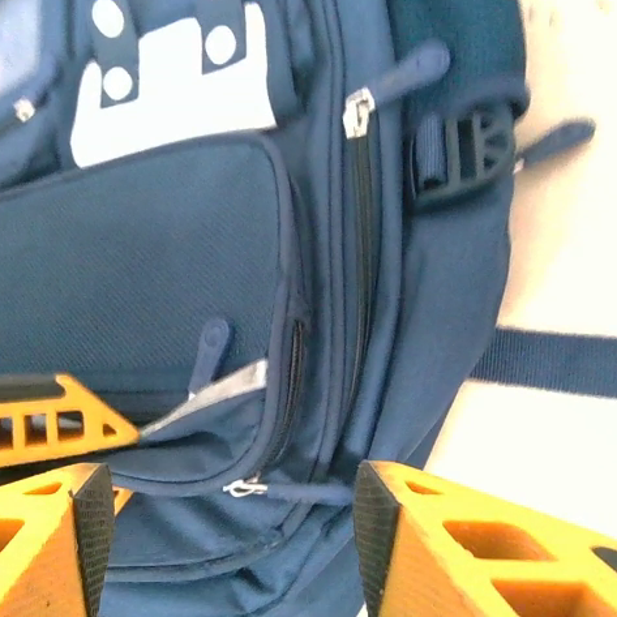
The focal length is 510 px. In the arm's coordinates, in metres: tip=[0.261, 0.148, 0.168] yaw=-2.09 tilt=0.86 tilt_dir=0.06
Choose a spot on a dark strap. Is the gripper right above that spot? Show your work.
Dark strap: at (568, 363)
Where the gripper would land: (431, 452)
Offset right in the image ≈ 0.054 m
Offset up in the image ≈ 0.034 m
Image right, in the arm's axes = (cos(yaw), sin(yaw)) = (cos(-2.09), sin(-2.09)) = (-0.496, -0.868)
Image up, in the arm's axes = (-sin(yaw), cos(yaw)) = (0.868, -0.496)
Move = offset right × image right + offset up × image up = 0.054 × (-0.496, -0.868) + 0.034 × (0.868, -0.496) = (0.003, -0.064) m
New position = tip + move = (0.261, 0.148) + (0.003, -0.064) = (0.264, 0.084) m
Distance to move = √(0.003² + (-0.064)²) = 0.064 m
Lined up (within 0.02 m)? 0.064 ≥ 0.02, so no
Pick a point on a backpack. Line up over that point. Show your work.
Backpack: at (264, 213)
Where the gripper would land: (431, 452)
Offset right in the image ≈ -0.035 m
Offset up in the image ≈ 0.089 m
Image right, in the arm's axes = (cos(yaw), sin(yaw)) = (cos(-2.09), sin(-2.09)) = (-0.496, -0.868)
Image up, in the arm's axes = (-sin(yaw), cos(yaw)) = (0.868, -0.496)
Move = offset right × image right + offset up × image up = -0.035 × (-0.496, -0.868) + 0.089 × (0.868, -0.496) = (0.095, -0.014) m
New position = tip + move = (0.261, 0.148) + (0.095, -0.014) = (0.356, 0.134) m
Distance to move = √(0.095² + (-0.014)²) = 0.096 m
Lined up before the move (within 0.02 m)? 0.096 ≥ 0.02, so no
